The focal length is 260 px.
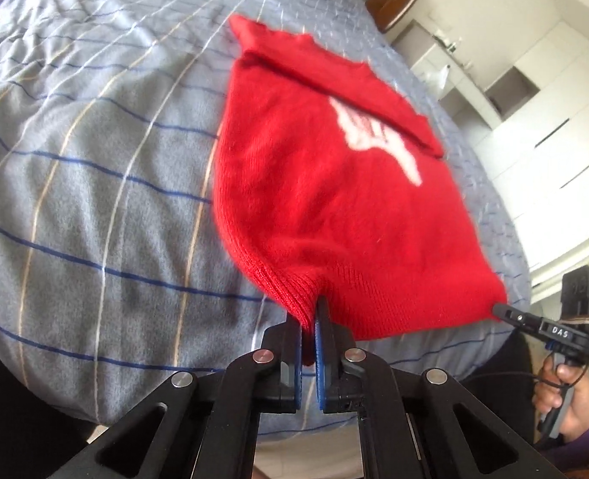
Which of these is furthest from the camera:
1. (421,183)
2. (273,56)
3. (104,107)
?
(421,183)

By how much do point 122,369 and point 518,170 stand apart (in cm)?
255.2

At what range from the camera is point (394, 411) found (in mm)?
51

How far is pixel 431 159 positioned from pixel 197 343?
378 mm

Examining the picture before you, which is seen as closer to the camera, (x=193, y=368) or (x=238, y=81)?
(x=193, y=368)

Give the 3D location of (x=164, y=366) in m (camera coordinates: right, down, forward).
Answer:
(-0.072, 0.069, 0.120)

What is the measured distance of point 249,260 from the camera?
4.66 inches

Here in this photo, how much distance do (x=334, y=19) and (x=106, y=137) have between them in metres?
1.041

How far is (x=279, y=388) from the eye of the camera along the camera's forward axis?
66mm

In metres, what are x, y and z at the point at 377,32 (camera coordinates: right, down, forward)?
(0.408, -1.043, 0.971)

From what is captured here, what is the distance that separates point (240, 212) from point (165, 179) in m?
0.050

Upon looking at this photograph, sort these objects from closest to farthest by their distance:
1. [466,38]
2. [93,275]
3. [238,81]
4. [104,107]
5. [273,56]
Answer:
[93,275]
[104,107]
[238,81]
[273,56]
[466,38]

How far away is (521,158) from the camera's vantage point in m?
1.532

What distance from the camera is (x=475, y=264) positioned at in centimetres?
26.0

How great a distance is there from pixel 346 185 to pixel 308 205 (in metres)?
0.047

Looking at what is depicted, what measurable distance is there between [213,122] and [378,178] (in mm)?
150

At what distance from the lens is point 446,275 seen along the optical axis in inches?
8.78

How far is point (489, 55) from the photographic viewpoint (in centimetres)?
149.7

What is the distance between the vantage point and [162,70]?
0.535 feet

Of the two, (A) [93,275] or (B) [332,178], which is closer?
(A) [93,275]

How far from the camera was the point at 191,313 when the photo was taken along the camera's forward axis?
0.434 feet

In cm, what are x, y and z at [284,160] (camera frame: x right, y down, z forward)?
(-0.7, -5.4, 17.7)

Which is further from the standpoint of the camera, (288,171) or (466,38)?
(466,38)
